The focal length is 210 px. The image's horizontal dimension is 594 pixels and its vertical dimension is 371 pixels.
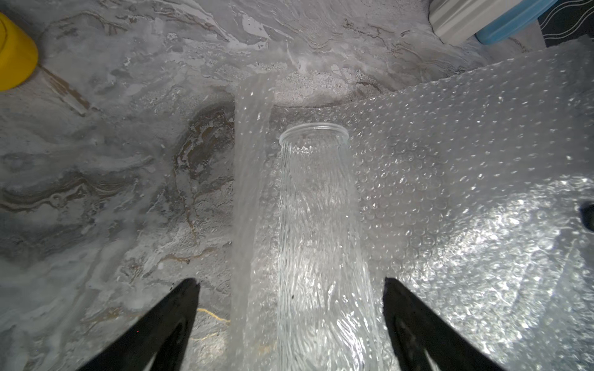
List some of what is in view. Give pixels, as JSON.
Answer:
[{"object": "vase", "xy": [321, 240]}]

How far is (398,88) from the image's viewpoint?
294 mm

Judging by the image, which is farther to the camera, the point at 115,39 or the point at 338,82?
the point at 338,82

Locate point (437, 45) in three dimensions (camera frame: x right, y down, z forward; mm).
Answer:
(237, -202, 338)

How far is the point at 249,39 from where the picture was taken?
237 millimetres

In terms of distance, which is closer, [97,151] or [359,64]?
[97,151]

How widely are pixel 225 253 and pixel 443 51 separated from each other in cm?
43.1

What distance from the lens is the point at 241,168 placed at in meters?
0.213

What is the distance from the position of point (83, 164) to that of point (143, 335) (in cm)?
18.2

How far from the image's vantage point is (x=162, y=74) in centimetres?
20.5

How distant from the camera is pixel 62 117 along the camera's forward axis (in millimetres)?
176

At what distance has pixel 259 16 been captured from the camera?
246 millimetres

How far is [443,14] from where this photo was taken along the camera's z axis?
1.042 feet

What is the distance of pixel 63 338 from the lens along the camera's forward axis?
0.156 m

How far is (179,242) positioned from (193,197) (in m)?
0.039

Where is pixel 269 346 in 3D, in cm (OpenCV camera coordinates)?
(-2.2, 14.8, 19.4)

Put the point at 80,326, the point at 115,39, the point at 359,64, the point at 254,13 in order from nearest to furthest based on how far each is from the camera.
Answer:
the point at 80,326, the point at 115,39, the point at 254,13, the point at 359,64

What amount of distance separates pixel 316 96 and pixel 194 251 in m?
0.205
